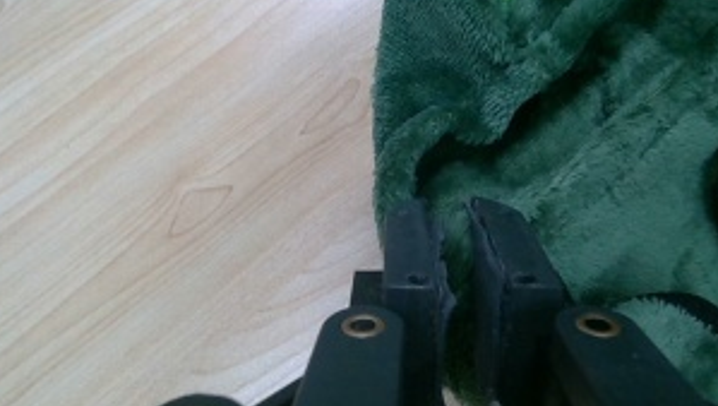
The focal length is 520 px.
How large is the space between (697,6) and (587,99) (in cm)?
4.6

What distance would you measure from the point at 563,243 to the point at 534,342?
0.110ft

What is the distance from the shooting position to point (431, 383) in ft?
0.25

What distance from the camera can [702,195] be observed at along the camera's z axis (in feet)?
0.38

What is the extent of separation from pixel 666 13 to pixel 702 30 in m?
0.01

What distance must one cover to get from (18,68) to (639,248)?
281 mm

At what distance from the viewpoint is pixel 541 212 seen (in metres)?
0.10

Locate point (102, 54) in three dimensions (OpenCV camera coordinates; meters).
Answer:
(-0.123, -0.071, 0.261)

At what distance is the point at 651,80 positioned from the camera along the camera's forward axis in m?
0.13

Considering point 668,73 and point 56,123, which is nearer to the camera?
point 668,73

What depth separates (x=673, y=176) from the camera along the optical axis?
0.11 metres

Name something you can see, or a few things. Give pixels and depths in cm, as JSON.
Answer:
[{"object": "garment", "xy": [680, 152], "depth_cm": 12.0}]

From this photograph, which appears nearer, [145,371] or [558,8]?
[558,8]

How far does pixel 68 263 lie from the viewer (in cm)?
21.6

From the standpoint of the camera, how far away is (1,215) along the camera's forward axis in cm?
22.8

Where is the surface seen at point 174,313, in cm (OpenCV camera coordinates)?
(-7.0, 4.2, 20.2)

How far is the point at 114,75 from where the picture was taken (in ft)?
0.83
